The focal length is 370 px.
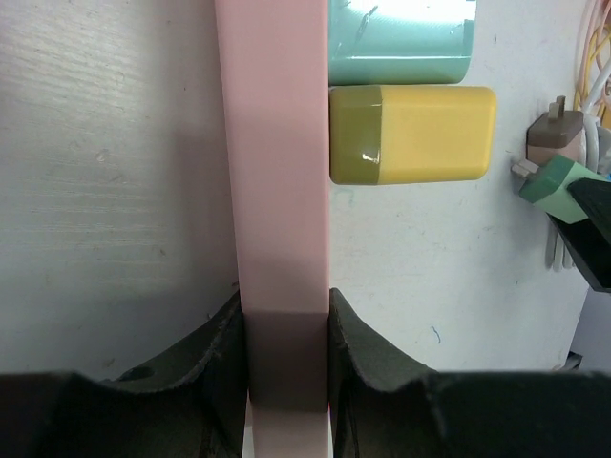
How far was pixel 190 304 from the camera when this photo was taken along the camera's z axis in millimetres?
136

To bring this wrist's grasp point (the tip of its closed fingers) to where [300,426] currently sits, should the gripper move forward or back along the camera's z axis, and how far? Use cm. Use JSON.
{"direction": "back", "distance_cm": 2.4}

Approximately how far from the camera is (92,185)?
0.107 metres

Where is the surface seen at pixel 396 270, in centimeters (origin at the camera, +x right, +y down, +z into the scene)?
(4.9, 2.2, 21.6)

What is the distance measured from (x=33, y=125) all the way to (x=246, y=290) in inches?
2.79

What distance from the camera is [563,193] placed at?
0.839ft

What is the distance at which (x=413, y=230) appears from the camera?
21.7cm

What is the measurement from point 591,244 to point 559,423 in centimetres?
31.5

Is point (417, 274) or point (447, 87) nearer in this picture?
point (447, 87)

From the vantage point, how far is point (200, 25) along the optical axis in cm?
11.5

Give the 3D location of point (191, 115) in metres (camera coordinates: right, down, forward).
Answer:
(-0.039, -0.038, 0.120)

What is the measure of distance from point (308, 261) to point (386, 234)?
10.2 cm

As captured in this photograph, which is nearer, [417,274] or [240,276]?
[240,276]

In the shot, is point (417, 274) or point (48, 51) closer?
point (48, 51)

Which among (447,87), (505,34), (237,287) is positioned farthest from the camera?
(505,34)

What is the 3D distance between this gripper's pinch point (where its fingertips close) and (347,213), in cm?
5.1

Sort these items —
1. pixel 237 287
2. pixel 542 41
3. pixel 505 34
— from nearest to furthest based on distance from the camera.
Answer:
pixel 237 287, pixel 505 34, pixel 542 41

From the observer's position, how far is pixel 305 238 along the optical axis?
0.106 meters

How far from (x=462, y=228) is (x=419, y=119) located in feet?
0.534

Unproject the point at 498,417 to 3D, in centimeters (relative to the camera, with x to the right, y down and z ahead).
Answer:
(1.6, 1.6, 3.2)

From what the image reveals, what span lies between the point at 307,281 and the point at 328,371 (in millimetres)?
26

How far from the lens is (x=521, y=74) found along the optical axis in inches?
10.10

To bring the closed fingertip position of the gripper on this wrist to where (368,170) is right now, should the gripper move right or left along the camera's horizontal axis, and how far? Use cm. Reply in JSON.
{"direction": "right", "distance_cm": 2.5}

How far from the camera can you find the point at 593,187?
9.59 inches

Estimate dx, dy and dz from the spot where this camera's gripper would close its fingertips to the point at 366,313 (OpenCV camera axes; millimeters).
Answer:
(38, 21, 59)

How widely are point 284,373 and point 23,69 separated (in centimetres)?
10.9

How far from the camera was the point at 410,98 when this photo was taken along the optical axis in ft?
0.359
